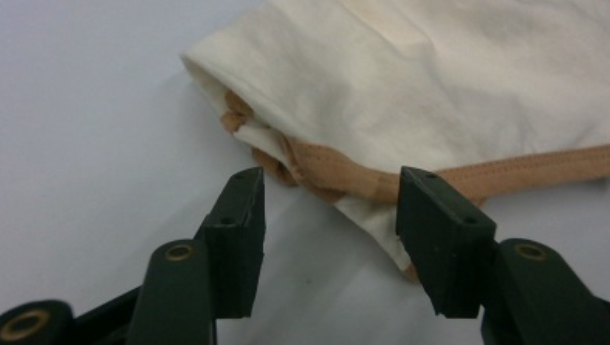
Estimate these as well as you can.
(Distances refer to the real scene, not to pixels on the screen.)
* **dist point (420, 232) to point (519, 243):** 2 cm.
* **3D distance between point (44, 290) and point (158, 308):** 9 cm.
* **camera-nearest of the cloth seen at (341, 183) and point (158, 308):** Point (158, 308).
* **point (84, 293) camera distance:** 11 cm.
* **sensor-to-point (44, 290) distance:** 11 cm.
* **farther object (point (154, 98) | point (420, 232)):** Point (154, 98).
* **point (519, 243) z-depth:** 7 cm.
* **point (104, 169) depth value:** 13 cm.
